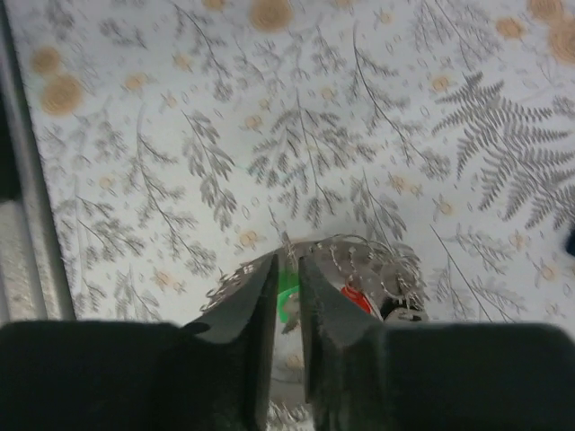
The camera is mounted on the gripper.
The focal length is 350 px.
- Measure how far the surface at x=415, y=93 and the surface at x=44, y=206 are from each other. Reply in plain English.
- Roughly 12.8 in.
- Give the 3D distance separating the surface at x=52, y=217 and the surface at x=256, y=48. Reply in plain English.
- Roughly 8.9 in in a straight line.
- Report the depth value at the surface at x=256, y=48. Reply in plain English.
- About 12.2 in from the camera.
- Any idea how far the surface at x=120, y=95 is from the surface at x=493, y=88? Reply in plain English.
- ~12.6 in
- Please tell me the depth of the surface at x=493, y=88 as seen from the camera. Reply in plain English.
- Roughly 11.5 in from the viewpoint.
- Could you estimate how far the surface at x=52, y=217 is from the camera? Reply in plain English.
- I'd say 11.4 in.
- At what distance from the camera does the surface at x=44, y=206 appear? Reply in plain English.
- Maybe 11.5 in.
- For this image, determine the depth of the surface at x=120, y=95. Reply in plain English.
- The depth is 12.1 in.
